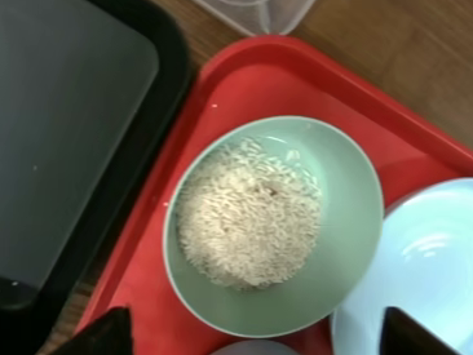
1. Forward distance along the gripper's axis, fingertips to the green bowl @ (268, 313)?
Roughly 114 millimetres
2. how far r the fingers from the light blue bowl @ (455, 267)
Roughly 271 millimetres
